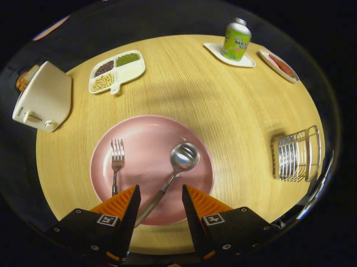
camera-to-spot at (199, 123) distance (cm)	22.4
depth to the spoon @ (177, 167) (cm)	18.9
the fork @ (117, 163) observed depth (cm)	19.4
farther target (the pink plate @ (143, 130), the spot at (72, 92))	spot at (72, 92)
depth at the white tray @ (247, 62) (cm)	26.1
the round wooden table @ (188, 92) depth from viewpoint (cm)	23.9
